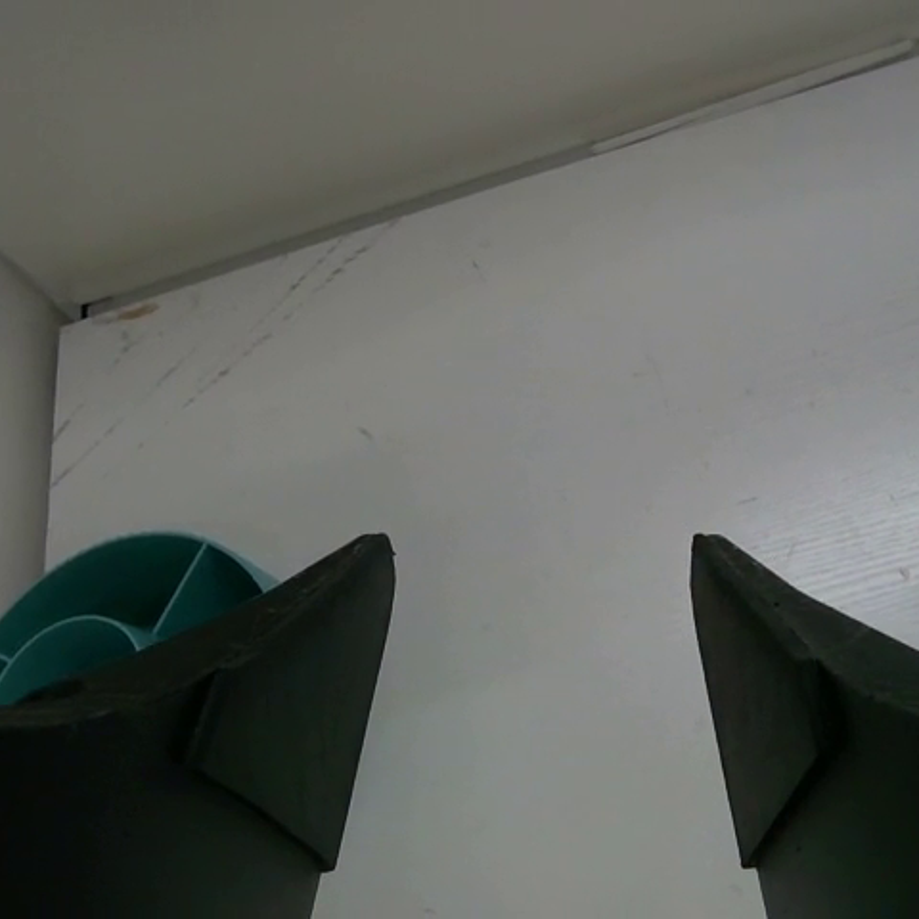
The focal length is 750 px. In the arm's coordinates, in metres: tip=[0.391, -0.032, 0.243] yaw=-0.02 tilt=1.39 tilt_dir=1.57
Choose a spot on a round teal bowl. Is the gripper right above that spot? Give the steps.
Round teal bowl: pixel (131, 592)
Spot straight below the gripper: (626, 738)
Error right in the picture ≈ -0.223 m
Error up in the picture ≈ 0.062 m
Picture right, in the arm's axes = (cos(yaw), sin(yaw)) = (cos(-0.02), sin(-0.02)) = (1.000, -0.020)
Picture up, in the arm's axes = (-sin(yaw), cos(yaw)) = (0.020, 1.000)
Move = error right * picture right + error up * picture up = -0.223 * (1.000, -0.020) + 0.062 * (0.020, 1.000) = (-0.222, 0.066) m
Goal = tip + move = (0.391, -0.032) + (-0.222, 0.066) = (0.169, 0.034) m
Distance to move = sqrt((-0.222)^2 + 0.066^2) = 0.232 m
Lined up (within 0.02 m)? 0.232 >= 0.02, so no
